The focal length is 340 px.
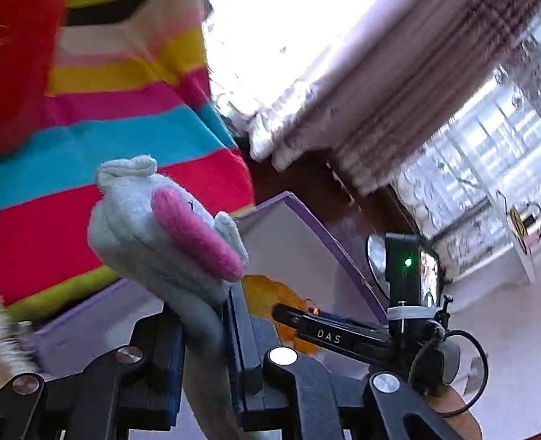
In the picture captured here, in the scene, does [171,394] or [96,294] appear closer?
[171,394]

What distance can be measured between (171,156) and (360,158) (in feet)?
5.045

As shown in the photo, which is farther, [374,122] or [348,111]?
[374,122]

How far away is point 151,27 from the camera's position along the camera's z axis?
1.116ft

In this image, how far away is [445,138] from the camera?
1.676 metres

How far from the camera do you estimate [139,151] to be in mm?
273

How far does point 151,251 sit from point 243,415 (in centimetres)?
4.9

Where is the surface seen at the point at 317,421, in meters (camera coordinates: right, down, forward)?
(0.011, 0.039, 0.058)

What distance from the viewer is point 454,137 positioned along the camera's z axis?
5.363ft

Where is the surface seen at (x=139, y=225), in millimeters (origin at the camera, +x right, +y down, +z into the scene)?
(-34, 2, 84)

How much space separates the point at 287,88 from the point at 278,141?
0.672ft

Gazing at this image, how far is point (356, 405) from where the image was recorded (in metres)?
0.069

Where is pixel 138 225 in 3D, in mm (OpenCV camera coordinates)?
(-34, 2, 84)

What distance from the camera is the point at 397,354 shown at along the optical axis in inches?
9.09

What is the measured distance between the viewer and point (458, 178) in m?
1.680

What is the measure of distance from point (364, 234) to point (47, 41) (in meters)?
1.677

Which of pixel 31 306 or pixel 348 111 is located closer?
pixel 31 306

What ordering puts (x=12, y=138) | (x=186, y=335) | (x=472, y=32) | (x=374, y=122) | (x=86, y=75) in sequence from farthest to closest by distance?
(x=374, y=122) → (x=472, y=32) → (x=86, y=75) → (x=12, y=138) → (x=186, y=335)

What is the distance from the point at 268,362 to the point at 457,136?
6.272 ft

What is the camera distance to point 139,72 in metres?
0.323

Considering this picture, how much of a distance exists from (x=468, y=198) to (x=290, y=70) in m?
1.234

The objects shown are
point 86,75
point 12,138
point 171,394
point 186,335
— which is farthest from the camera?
point 86,75

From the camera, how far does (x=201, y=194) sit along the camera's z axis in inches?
11.70
